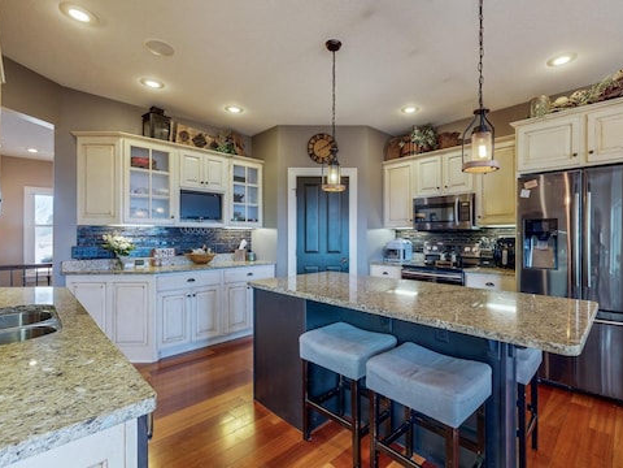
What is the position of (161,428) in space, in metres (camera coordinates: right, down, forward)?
(-0.94, 1.24, 2.23)

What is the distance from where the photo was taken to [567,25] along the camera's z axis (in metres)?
2.12

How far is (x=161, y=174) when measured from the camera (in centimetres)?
387

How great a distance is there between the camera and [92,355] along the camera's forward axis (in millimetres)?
1060

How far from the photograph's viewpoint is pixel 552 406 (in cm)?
231

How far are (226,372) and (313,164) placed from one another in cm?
257

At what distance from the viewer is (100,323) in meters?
3.32

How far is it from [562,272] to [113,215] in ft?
13.6

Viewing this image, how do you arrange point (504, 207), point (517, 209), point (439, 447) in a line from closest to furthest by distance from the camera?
point (439, 447)
point (517, 209)
point (504, 207)

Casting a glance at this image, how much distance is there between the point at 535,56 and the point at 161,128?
3.66 metres

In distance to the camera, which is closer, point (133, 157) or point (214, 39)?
point (214, 39)

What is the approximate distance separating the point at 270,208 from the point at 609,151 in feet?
11.5

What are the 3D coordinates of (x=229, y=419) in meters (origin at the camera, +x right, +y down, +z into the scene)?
(-0.54, 1.25, 2.31)

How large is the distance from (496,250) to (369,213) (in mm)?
1563

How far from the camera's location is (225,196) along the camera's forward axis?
426cm

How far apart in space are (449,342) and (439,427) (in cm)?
39

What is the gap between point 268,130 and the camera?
452 cm

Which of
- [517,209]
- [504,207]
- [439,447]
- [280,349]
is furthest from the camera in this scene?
[504,207]

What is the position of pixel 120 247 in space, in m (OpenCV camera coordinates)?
(-1.93, 0.14, 3.61)

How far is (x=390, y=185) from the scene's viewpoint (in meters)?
4.38

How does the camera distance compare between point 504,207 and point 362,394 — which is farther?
point 504,207

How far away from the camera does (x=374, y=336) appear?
186 cm

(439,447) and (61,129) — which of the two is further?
(61,129)
